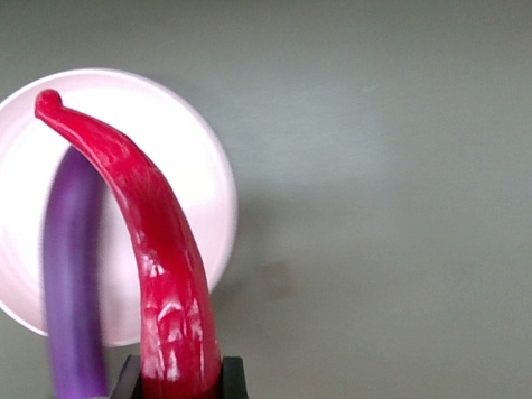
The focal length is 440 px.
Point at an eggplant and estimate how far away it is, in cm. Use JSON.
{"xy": [74, 280], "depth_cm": 28.8}
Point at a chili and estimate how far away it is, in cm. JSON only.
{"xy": [168, 280], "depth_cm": 13.5}
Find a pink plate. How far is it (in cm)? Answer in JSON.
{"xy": [7, 183], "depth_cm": 32.4}
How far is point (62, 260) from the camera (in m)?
0.285
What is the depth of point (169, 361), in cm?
13.1
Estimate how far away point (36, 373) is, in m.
0.346
